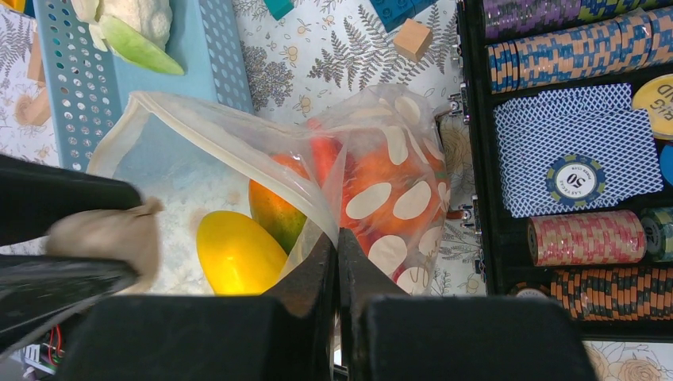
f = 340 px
i need the depth for the spot at pixel x=636, y=96
Answer in a sentence.
Answer: The camera sees the spot at pixel x=636, y=96 at a depth of 26.2cm.
How much farther from the camera is the spot at pixel x=21, y=38 than the spot at pixel x=231, y=25? Answer in a sentence.
Answer: How much farther the spot at pixel x=21, y=38 is than the spot at pixel x=231, y=25 from the camera: 14.5cm.
how far apart the spot at pixel x=231, y=25 and the spot at pixel x=644, y=285
Answer in a sentence.
Answer: distance from the spot at pixel x=231, y=25 to the spot at pixel x=644, y=285 is roughly 43.6cm
What depth does the camera see the spot at pixel x=559, y=33 at? Answer in a sentence.
Answer: The spot at pixel x=559, y=33 lies at roughly 25.8cm from the camera.
For my depth test, please say which of the spot at pixel x=404, y=40 and the spot at pixel x=644, y=285 is the farther object. Answer in a sentence.
Answer: Of the pair the spot at pixel x=404, y=40 and the spot at pixel x=644, y=285, the one farther out is the spot at pixel x=404, y=40.
